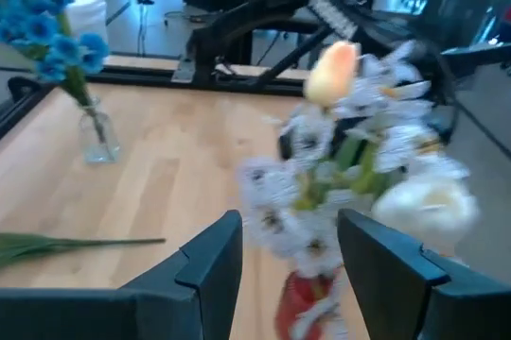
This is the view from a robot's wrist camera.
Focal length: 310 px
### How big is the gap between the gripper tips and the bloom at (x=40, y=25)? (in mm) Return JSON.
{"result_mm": 445}

